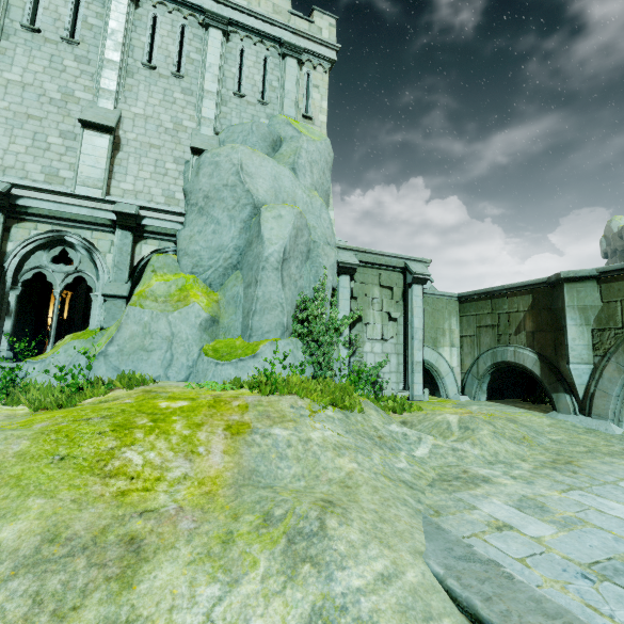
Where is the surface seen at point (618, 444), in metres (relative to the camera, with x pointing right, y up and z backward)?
(7.71, -3.31, -8.51)

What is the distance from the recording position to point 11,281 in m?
10.0

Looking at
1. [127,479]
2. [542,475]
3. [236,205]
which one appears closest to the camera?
[127,479]

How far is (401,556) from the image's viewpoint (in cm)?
346

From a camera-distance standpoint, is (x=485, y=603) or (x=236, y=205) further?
(x=236, y=205)

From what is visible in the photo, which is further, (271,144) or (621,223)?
(621,223)

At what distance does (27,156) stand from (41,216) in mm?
1935

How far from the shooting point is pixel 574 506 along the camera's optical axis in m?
4.86

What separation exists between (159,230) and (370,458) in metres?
9.61

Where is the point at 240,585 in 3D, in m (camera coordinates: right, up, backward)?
(-0.63, -2.40, -3.12)

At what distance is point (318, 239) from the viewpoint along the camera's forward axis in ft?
39.2

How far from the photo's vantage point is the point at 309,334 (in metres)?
10.4

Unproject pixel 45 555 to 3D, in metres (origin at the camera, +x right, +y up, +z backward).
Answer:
(-2.37, -2.15, -3.18)

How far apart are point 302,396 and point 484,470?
3.60m

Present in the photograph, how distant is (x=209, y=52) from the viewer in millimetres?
12767

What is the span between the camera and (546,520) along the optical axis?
4436 millimetres

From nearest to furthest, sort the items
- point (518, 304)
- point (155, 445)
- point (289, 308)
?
point (155, 445) < point (289, 308) < point (518, 304)

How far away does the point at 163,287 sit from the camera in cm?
1008

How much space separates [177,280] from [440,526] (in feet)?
29.8

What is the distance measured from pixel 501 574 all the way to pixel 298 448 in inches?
117

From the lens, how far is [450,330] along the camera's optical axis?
51.9ft

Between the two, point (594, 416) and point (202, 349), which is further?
point (594, 416)

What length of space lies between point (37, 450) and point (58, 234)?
8.54m
